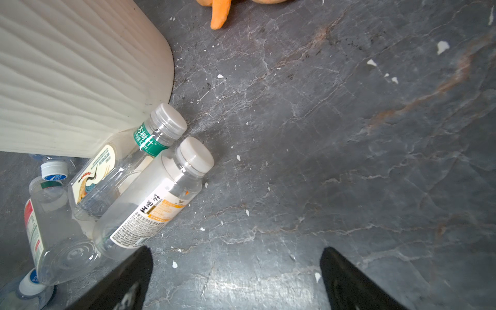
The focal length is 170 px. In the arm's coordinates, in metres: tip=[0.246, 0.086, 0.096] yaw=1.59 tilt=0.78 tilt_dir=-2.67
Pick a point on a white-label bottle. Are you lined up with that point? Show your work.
White-label bottle: pixel (166, 186)
Going straight down, the gripper lands at: (270, 227)
Error right in the image ≈ -0.084 m
Error up in the image ≈ 0.038 m
Image right, in the arm's axes = (cos(yaw), sin(yaw)) = (cos(1.59), sin(1.59)) = (-0.019, 1.000)
Image up, in the arm's axes = (-sin(yaw), cos(yaw)) = (-1.000, -0.019)
Move = error right × image right + error up × image up = -0.084 × (-0.019, 1.000) + 0.038 × (-1.000, -0.019) = (-0.036, -0.085) m
Target = tip + move = (0.246, 0.086) + (-0.036, -0.085) = (0.210, 0.001) m
Distance to move = √((-0.036)² + (-0.085)²) = 0.092 m
Lined up (within 0.02 m)? 0.092 ≥ 0.02, so no
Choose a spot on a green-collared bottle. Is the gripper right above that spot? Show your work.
Green-collared bottle: pixel (124, 155)
Going straight down, the gripper lands at: (270, 227)
Error right in the image ≈ -0.147 m
Error up in the image ≈ 0.071 m
Image right, in the arm's axes = (cos(yaw), sin(yaw)) = (cos(1.59), sin(1.59)) = (-0.019, 1.000)
Image up, in the arm's axes = (-sin(yaw), cos(yaw)) = (-1.000, -0.019)
Move = error right × image right + error up × image up = -0.147 × (-0.019, 1.000) + 0.071 × (-1.000, -0.019) = (-0.068, -0.148) m
Target = tip + move = (0.246, 0.086) + (-0.068, -0.148) = (0.178, -0.062) m
Distance to move = √((-0.068)² + (-0.148)²) = 0.163 m
Lined up (within 0.02 m)? 0.163 ≥ 0.02, so no
